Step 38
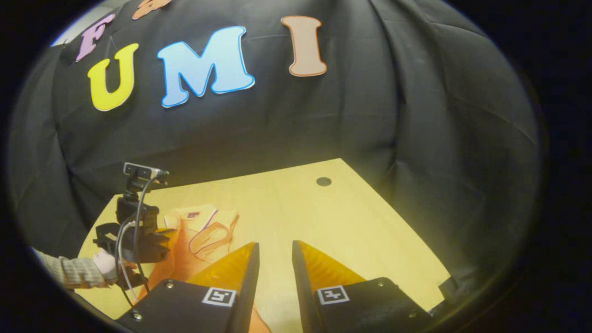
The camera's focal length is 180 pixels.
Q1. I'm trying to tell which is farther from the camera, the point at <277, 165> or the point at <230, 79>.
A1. The point at <277, 165>

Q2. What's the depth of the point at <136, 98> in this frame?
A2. Approximately 44.3 centimeters

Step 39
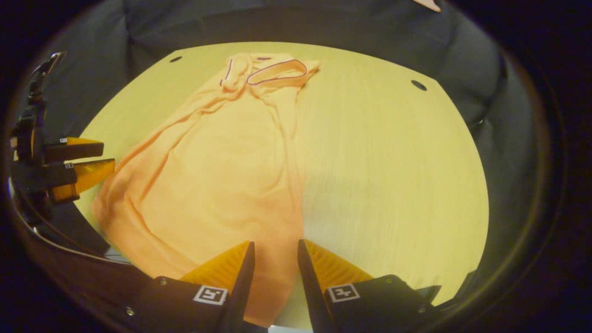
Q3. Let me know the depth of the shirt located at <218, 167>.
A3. Approximately 20.7 centimeters

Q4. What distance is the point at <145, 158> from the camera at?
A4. Approximately 19.7 centimeters

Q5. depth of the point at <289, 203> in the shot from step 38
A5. Approximately 52.7 centimeters

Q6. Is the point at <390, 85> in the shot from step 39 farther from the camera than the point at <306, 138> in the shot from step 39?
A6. Yes

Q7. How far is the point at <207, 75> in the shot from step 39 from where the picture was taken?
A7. Approximately 34.9 centimeters

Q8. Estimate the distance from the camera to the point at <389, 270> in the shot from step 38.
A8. Approximately 27.6 centimeters

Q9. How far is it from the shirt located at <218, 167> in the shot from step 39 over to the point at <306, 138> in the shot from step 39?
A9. Approximately 12.7 centimeters

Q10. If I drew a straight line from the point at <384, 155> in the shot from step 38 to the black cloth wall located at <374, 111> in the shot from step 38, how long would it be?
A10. Approximately 22.2 centimeters

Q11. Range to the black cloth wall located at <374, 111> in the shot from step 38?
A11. Approximately 65.9 centimeters

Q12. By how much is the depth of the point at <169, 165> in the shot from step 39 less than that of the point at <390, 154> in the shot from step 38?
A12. 52.6 centimeters

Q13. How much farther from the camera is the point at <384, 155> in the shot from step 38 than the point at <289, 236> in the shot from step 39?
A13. 56.0 centimeters

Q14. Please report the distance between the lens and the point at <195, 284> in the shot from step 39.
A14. Approximately 6.0 centimeters

